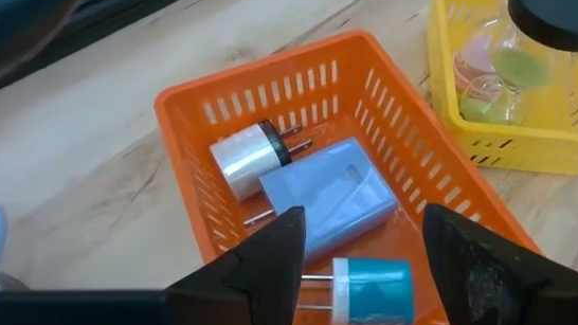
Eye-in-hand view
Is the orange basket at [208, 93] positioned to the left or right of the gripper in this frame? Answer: left
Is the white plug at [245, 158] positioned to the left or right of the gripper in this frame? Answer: left
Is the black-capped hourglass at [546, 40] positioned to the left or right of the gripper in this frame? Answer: right
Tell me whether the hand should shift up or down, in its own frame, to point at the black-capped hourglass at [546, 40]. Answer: up
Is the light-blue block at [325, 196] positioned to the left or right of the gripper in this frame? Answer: left
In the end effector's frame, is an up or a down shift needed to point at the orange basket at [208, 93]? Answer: up
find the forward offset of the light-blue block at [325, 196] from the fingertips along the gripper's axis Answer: around 5.2 centimeters
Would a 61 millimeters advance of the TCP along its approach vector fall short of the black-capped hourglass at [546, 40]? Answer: no
